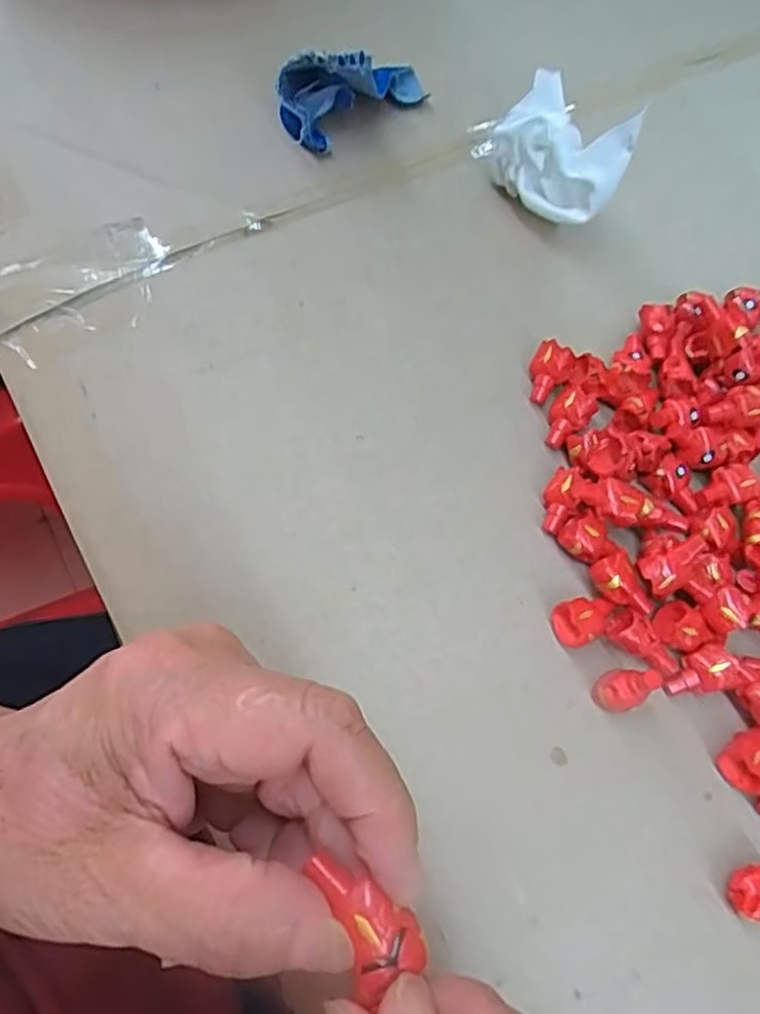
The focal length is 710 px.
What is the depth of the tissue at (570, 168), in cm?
31.3
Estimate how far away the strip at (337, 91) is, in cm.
33.2
